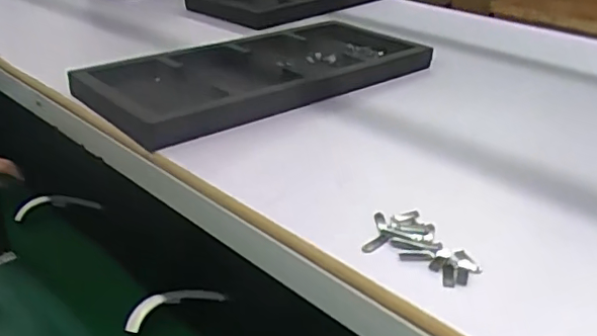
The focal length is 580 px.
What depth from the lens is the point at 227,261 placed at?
1224mm

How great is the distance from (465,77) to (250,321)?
56.8 centimetres

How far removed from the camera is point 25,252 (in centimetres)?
126.5

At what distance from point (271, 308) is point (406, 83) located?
1.559 feet

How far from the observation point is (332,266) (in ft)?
1.539

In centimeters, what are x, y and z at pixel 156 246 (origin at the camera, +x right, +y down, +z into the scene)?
(-32.1, 17.7, 131.8)

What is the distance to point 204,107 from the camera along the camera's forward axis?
68.2cm

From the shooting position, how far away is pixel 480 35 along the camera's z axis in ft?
4.045

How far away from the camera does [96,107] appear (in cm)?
72.1

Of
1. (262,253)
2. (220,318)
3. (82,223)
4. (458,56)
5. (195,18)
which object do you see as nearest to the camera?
(262,253)

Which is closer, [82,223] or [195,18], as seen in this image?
[195,18]

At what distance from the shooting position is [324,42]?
943 mm

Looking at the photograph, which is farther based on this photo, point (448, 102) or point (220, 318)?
point (220, 318)

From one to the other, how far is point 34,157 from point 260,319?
725 millimetres

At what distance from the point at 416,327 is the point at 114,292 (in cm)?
87.5

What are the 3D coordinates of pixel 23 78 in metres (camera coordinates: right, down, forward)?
(-0.400, -0.130, 0.850)

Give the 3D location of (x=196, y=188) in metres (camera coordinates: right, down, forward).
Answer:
(-0.102, 0.021, 0.586)

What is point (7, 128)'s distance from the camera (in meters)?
1.403

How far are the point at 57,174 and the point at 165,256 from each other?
343 millimetres

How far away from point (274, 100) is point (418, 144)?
17.8 centimetres

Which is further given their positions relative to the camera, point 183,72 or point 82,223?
point 82,223

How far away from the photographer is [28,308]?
1097 mm

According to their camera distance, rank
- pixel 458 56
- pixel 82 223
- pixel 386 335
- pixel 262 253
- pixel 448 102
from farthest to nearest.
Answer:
pixel 82 223
pixel 458 56
pixel 448 102
pixel 262 253
pixel 386 335
